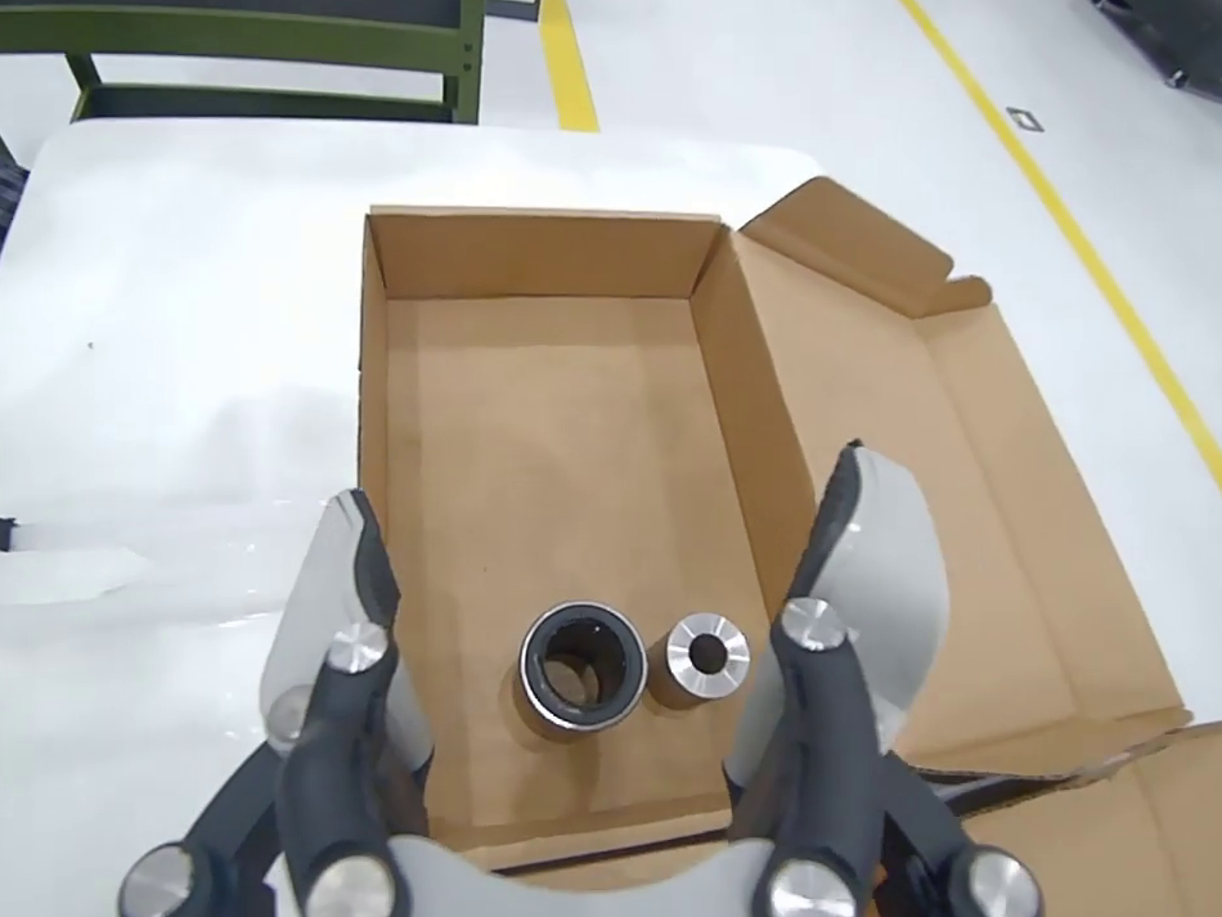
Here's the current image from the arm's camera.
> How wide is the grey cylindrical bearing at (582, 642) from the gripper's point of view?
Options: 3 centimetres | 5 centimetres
5 centimetres
